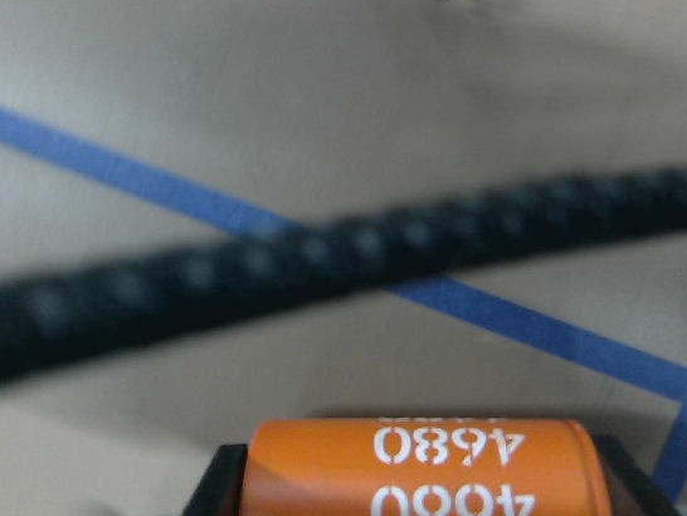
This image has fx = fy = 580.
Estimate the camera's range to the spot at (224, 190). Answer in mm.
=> 169 millimeters or so.
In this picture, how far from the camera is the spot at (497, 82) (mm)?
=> Close to 162 millimeters.
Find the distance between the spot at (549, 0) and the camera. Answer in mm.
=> Roughly 159 millimeters from the viewpoint.
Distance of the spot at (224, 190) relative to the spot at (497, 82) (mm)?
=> About 83 millimeters.
